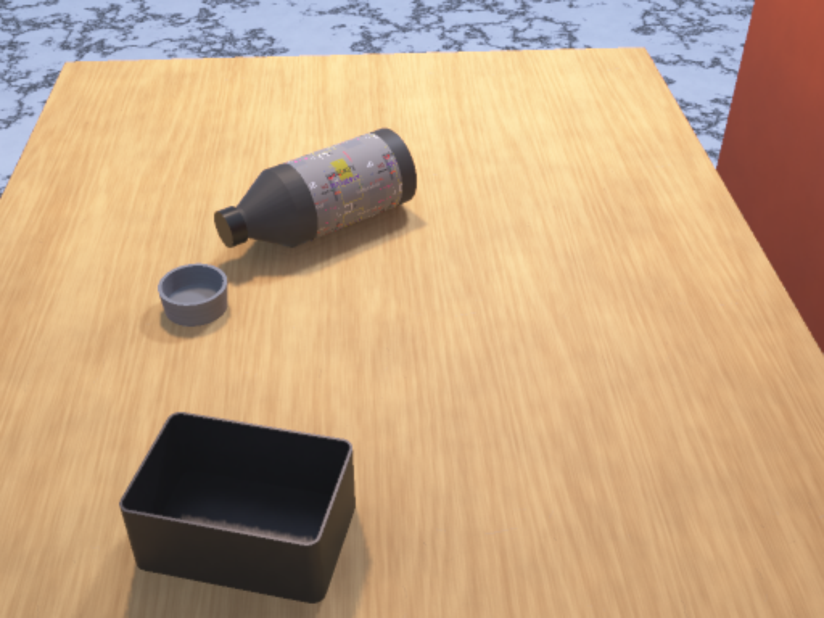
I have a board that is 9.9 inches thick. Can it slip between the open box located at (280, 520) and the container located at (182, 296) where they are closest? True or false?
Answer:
false
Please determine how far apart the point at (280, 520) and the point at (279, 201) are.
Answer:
roughly 10.5 inches
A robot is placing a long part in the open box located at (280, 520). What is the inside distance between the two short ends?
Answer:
roughly 4.3 inches
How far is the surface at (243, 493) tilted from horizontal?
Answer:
roughly 0 deg
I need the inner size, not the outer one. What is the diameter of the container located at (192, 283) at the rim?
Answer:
roughly 1.7 inches
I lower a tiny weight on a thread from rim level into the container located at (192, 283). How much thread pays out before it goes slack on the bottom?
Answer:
roughly 0.6 inches
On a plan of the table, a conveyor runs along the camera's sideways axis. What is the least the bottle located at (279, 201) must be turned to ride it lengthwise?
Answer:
roughly 36 deg
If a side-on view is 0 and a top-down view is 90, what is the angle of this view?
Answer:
roughly 39 deg
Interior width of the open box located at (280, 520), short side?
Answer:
roughly 2.9 inches
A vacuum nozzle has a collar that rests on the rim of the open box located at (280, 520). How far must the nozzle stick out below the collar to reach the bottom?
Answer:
roughly 1.9 inches
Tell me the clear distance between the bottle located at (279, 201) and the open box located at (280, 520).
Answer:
roughly 7.9 inches
